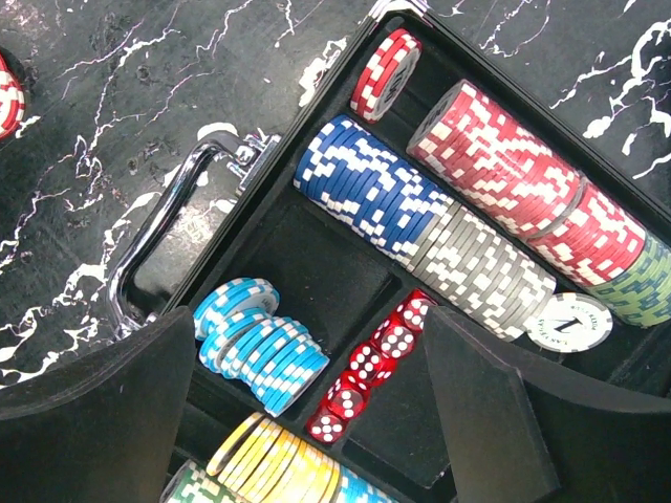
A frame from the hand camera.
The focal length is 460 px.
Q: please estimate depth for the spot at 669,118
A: 24.5 centimeters.
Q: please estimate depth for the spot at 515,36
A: 23.2 centimeters.
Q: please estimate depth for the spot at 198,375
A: 24.1 centimeters.
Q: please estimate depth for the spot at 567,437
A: 6.6 centimeters.
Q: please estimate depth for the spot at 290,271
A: 23.8 centimeters.
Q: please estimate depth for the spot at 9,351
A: 24.5 centimeters.
